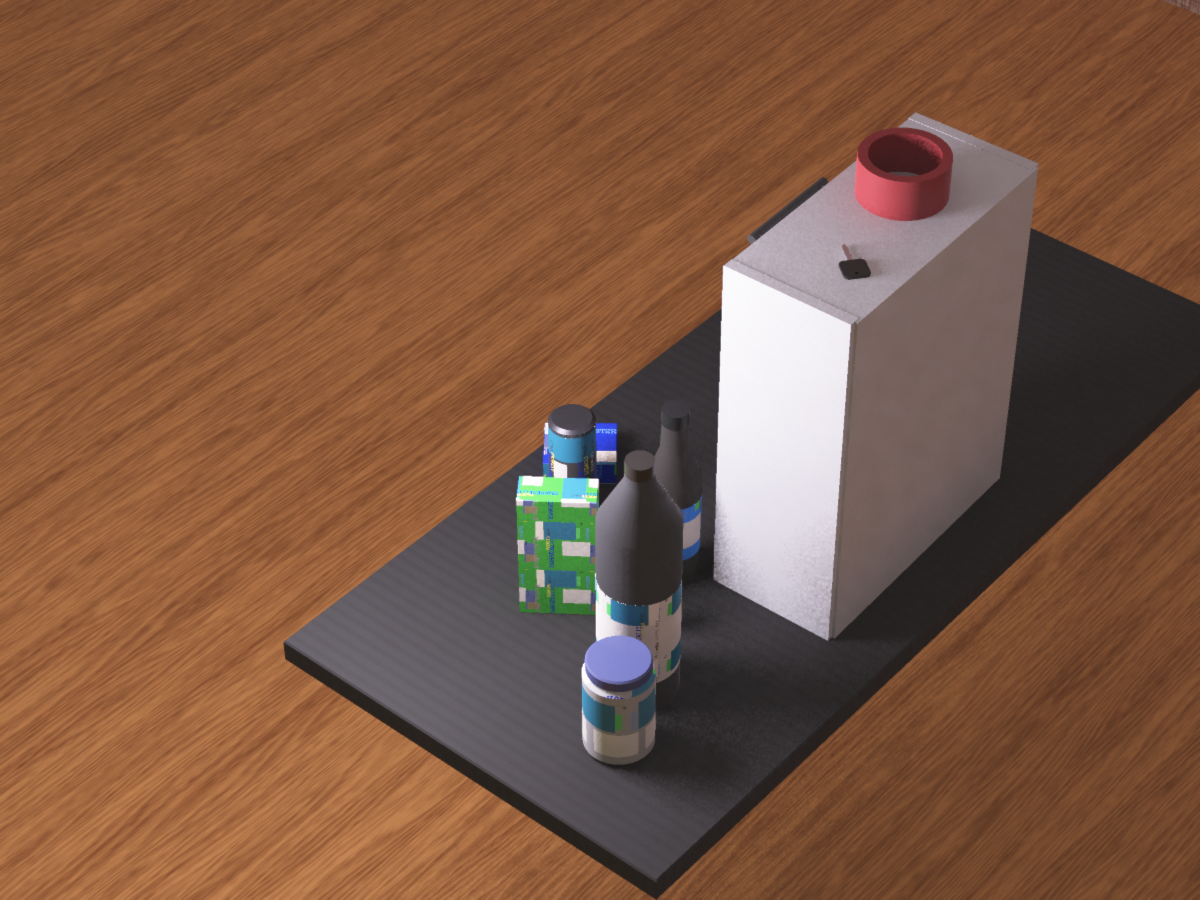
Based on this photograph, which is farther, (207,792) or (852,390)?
(207,792)

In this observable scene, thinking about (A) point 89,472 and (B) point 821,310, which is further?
(A) point 89,472

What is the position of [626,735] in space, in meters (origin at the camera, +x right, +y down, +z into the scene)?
(0.027, 0.288, 2.768)

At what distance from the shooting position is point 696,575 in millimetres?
3008

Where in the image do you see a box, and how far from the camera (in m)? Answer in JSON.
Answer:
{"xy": [557, 544], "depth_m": 2.902}

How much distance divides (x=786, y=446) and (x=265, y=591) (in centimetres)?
167.0

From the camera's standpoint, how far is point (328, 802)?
397.1cm

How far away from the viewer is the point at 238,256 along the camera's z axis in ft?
16.28

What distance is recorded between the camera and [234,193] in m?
5.11

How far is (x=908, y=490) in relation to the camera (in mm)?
2934

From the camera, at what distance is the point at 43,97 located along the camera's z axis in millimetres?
5355

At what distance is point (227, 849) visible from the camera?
12.811ft

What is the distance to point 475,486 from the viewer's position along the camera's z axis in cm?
448.9

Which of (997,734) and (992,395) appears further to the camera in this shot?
(997,734)

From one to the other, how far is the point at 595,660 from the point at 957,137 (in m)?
0.68

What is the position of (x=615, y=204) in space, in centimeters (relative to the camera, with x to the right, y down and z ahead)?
(2.9, -45.5, 508.0)

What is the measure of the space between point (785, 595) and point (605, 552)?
292 mm

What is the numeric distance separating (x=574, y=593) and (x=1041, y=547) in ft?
5.26
